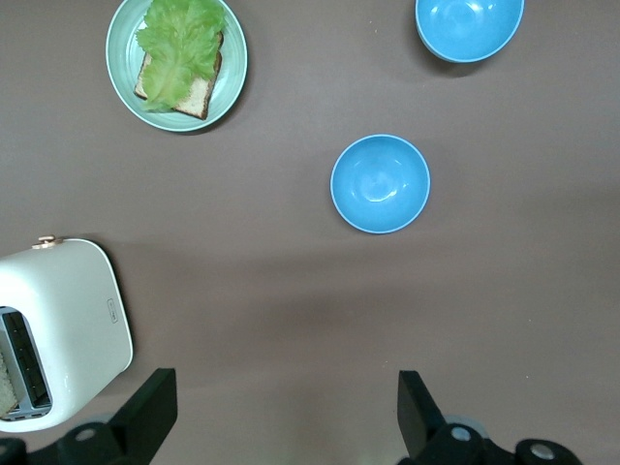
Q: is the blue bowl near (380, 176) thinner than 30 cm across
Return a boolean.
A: True
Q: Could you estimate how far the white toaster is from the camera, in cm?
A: 46.3 cm.
